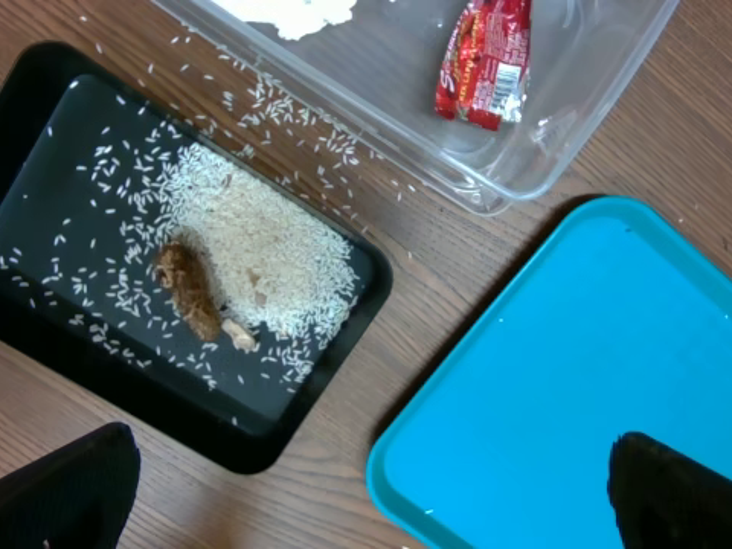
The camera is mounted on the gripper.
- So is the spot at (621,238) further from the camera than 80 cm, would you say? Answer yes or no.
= No
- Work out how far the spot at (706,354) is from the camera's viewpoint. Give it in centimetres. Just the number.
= 38.4
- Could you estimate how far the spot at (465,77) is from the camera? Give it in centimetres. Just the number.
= 32.2
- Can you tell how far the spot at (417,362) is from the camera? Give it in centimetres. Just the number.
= 37.8
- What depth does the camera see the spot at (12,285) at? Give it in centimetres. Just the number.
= 35.6
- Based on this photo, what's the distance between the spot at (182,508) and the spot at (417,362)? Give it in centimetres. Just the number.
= 21.6
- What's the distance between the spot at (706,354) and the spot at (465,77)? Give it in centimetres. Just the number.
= 28.9
